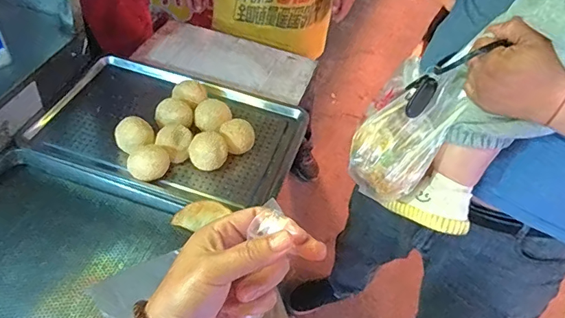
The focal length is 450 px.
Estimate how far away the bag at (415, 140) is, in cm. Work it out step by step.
Edge pixels: (461, 66), (379, 202)
True size ~ 23.6 cm
Size in the image = sqrt((461 - 379)**2 + (202 - 66)**2) = 159 px
Depth = focal length * true size / size in the image = 450 * 23.6 / 159 = 66.8 cm
